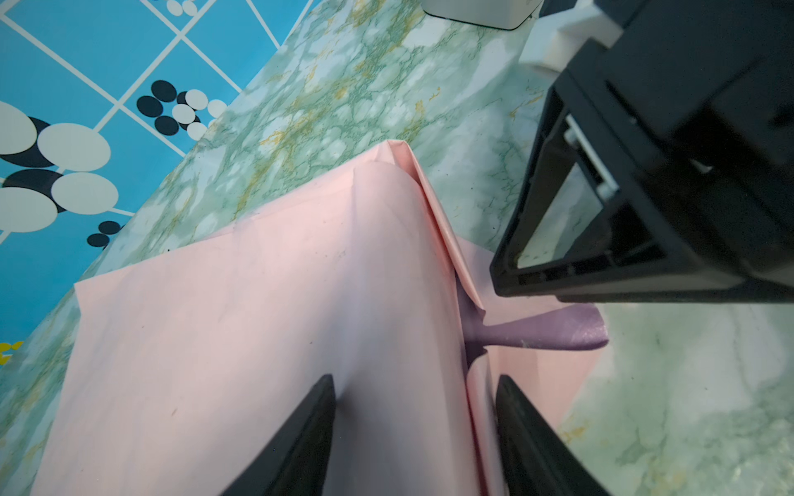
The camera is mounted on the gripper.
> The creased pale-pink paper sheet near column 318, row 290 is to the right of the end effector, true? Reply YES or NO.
NO.
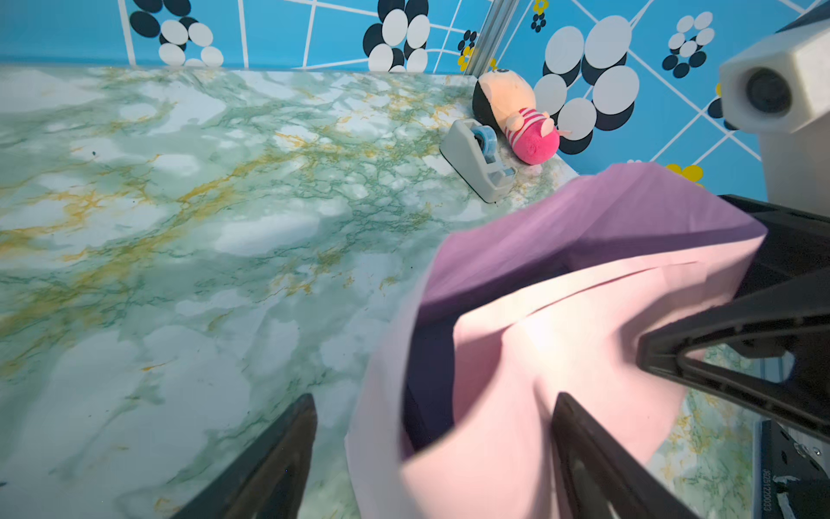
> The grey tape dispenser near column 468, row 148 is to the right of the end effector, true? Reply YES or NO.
YES.
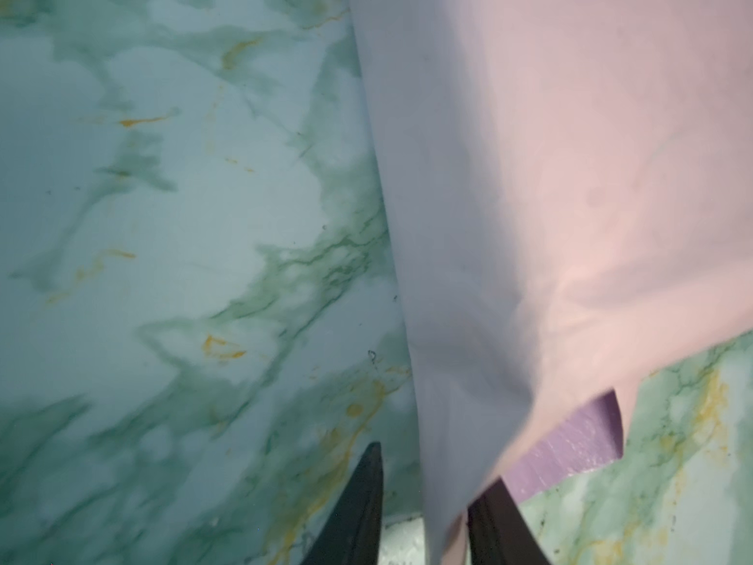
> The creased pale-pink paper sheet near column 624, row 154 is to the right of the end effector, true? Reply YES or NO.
YES.
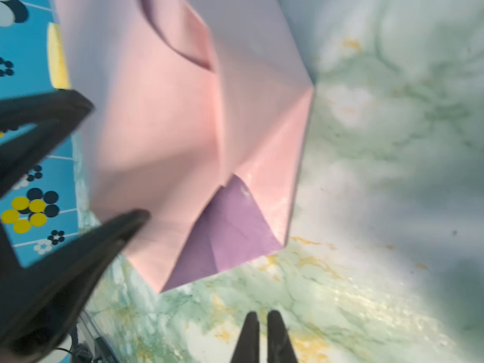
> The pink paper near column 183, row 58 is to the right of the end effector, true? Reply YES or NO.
NO.
